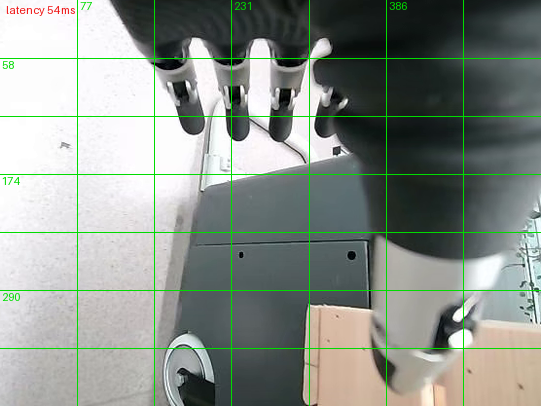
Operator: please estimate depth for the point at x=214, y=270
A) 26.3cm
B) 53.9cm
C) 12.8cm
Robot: B
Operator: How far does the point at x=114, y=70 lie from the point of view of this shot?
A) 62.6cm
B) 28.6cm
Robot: A
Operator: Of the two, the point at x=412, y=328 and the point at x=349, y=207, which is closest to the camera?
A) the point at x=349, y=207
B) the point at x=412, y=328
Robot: B
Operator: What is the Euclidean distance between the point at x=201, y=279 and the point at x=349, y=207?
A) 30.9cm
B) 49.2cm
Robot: A
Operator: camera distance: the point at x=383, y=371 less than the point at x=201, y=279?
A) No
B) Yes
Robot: B
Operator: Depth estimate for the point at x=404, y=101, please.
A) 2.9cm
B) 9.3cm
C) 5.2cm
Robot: C
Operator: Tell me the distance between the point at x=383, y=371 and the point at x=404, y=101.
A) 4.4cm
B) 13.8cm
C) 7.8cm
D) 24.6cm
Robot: C
